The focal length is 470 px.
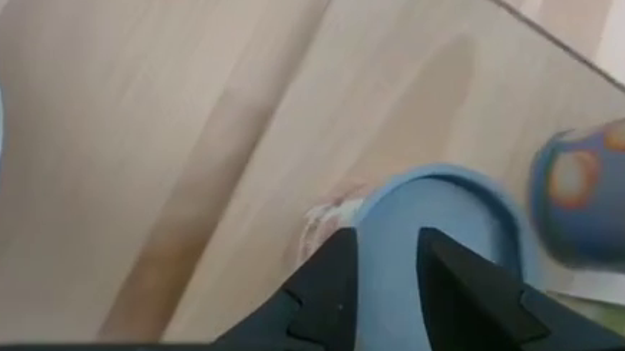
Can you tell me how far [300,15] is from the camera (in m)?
0.232

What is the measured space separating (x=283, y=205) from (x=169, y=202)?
0.061m

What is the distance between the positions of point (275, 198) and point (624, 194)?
0.125 meters

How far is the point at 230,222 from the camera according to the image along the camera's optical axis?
0.166 metres

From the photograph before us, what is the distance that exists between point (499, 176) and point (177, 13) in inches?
6.42

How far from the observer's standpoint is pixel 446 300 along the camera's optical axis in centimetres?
8.3

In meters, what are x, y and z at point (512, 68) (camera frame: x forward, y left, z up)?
(0.209, -0.093, 0.050)

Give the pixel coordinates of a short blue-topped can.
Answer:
(456, 232)

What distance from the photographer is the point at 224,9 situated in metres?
0.222

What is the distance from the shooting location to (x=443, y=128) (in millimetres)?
194

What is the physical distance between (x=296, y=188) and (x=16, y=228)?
113 mm

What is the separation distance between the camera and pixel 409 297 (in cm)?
15.6

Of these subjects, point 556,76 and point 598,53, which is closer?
point 556,76

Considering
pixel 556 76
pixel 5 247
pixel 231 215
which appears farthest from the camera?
pixel 556 76

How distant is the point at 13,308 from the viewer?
0.607ft

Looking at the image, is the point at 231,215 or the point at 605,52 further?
the point at 605,52

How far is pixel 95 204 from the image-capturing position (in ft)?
0.647

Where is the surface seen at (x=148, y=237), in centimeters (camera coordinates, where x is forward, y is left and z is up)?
(20.1, 6.9, -2.6)
